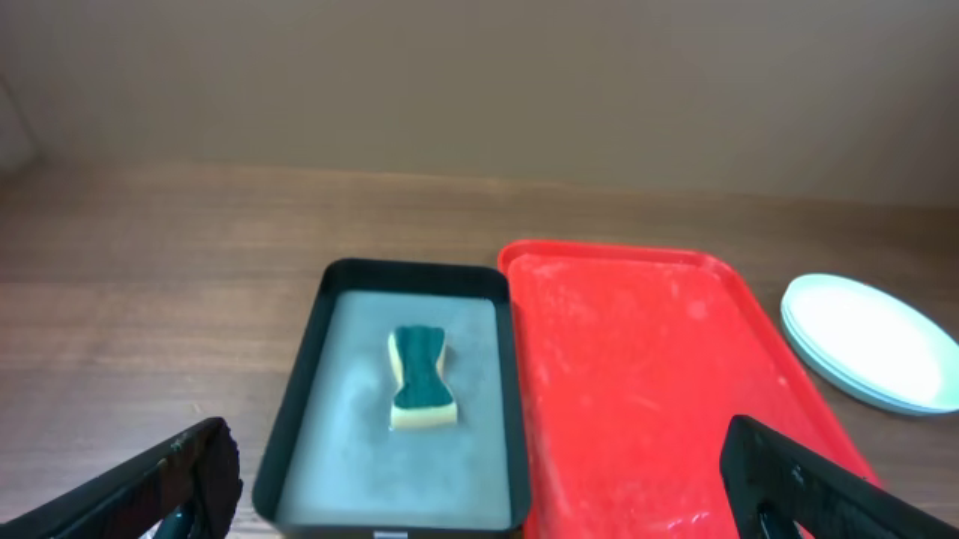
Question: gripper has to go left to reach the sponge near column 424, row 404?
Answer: Yep.

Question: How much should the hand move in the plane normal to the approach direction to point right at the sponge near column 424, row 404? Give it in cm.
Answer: Shift 4.5 centimeters to the left and 19.7 centimeters down.

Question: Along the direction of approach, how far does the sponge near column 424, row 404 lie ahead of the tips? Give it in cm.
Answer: 23.2 centimeters along the approach axis.

